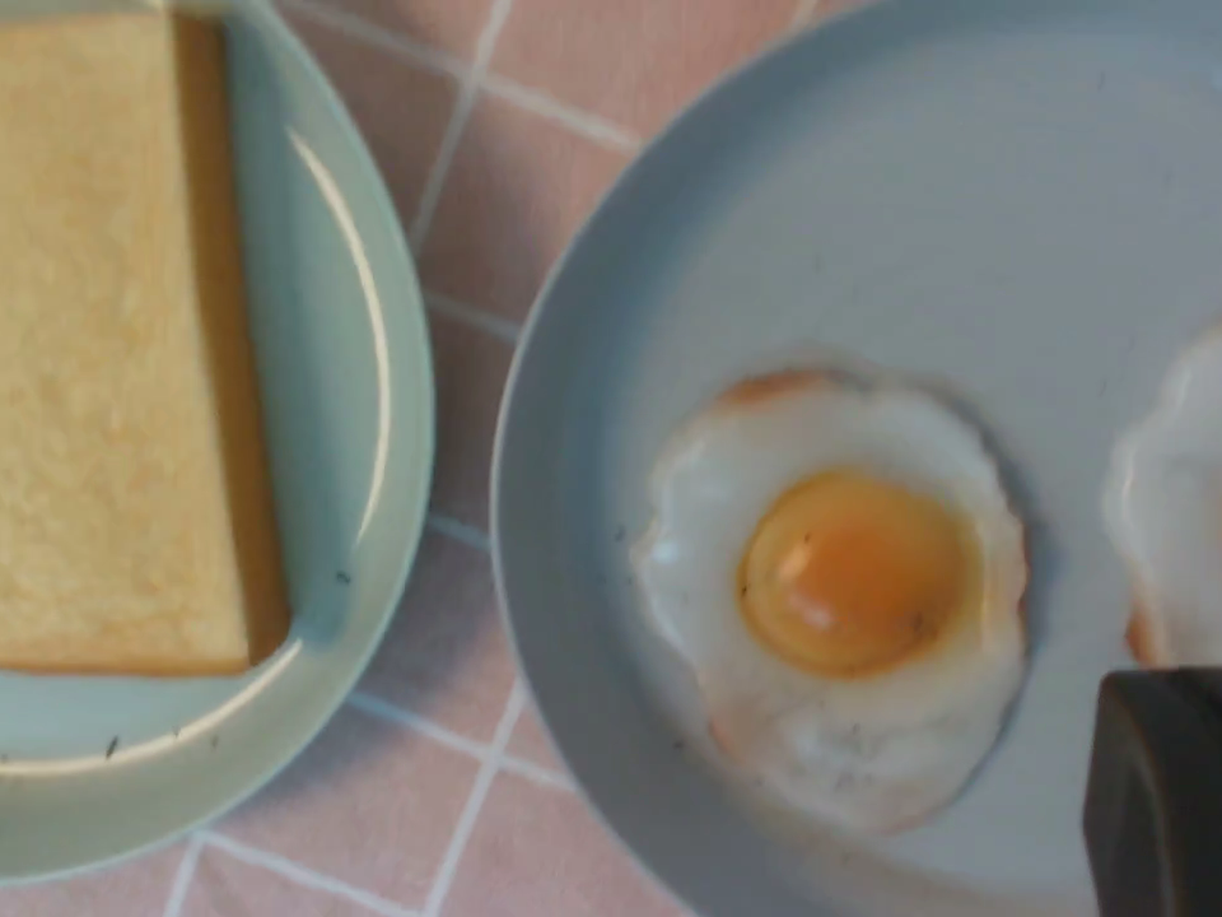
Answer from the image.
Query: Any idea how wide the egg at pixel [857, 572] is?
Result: 0.066 metres
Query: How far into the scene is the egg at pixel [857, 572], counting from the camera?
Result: 0.207 metres
